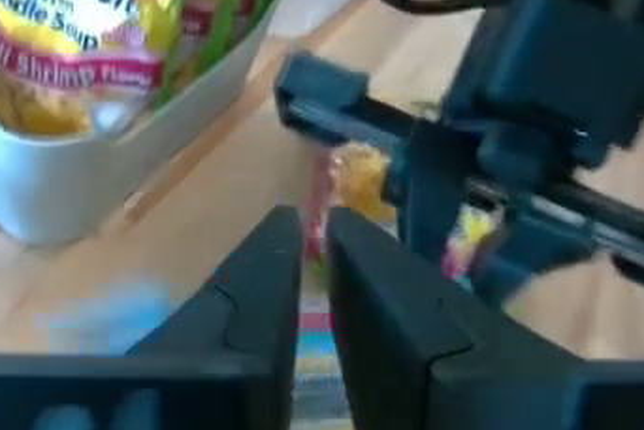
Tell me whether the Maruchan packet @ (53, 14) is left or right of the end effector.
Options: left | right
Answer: left
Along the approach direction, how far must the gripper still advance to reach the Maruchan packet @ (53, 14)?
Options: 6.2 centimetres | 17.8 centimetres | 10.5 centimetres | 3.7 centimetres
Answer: 17.8 centimetres
